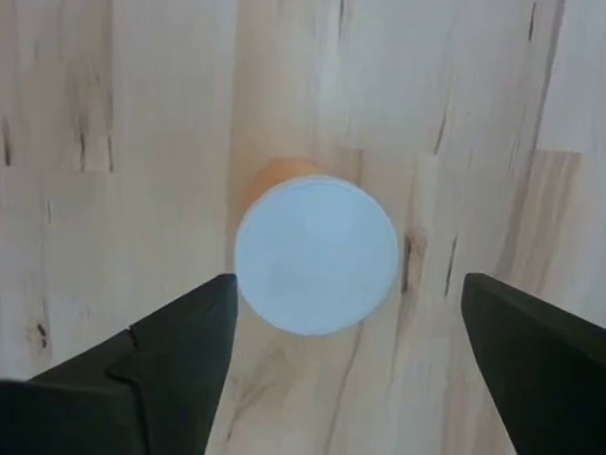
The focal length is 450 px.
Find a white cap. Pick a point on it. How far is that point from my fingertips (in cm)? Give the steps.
Where the fingertips would meet: pixel (351, 289), depth: about 10.9 cm
White cap: pixel (314, 250), depth: about 12.0 cm
Forward = object depth - fingertip depth = 12.0 - 10.9 = 1.1 cm
Right of the fingertips: about -0.9 cm
Down from the fingertips: about -0.9 cm
Distance = sqrt(forward^2 + right^2 + down^2) = sqrt(1.1^2 + (-0.9)^2 + (-0.9)^2) = 1.7 cm
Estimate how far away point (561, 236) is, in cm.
20.7
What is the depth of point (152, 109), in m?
0.167
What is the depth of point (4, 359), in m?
0.182
